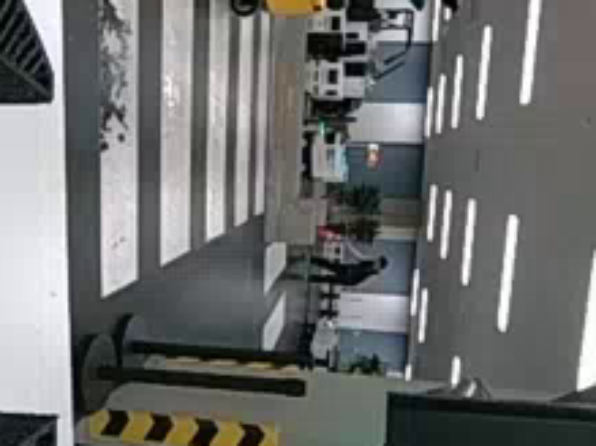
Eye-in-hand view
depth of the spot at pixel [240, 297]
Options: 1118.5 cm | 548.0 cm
548.0 cm
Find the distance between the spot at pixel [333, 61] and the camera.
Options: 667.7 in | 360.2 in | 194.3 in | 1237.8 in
360.2 in
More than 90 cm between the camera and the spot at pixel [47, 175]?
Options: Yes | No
No
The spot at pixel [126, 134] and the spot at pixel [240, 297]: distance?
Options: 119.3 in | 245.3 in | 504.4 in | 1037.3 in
119.3 in
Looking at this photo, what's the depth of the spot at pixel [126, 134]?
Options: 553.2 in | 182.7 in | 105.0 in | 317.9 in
105.0 in
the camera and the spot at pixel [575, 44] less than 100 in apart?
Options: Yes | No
No
